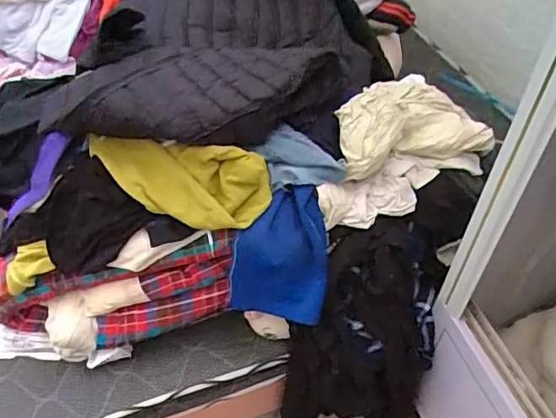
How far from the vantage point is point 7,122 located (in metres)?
1.068

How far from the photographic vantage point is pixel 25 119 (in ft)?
3.377

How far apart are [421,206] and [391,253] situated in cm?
13.6

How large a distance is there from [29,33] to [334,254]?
123.6 centimetres

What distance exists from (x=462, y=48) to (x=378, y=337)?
1.190m

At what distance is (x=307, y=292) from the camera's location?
1.017 m

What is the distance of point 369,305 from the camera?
1.055 meters

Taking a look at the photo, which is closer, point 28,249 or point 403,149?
point 28,249

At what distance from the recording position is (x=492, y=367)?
0.990m

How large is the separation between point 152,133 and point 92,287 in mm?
314

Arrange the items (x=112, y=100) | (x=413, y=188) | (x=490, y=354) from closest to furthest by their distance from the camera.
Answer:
(x=112, y=100) < (x=490, y=354) < (x=413, y=188)

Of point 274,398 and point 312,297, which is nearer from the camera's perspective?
point 312,297

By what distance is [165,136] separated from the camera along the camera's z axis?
0.942 meters

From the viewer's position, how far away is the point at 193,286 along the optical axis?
1.030 meters

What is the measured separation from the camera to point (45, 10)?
1600 millimetres

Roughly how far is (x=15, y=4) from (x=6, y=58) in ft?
0.551

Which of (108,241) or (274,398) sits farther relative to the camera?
(274,398)

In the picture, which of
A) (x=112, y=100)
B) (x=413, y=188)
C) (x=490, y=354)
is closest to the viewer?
(x=112, y=100)

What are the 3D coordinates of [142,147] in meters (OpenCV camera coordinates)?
(-0.244, -0.110, 0.980)

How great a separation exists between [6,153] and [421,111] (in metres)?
0.845

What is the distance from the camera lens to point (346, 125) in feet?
3.354

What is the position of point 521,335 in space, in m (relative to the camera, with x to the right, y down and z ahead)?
(0.521, 0.271, 1.160)

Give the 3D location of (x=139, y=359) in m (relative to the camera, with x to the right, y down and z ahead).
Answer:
(-0.278, 0.302, 1.091)
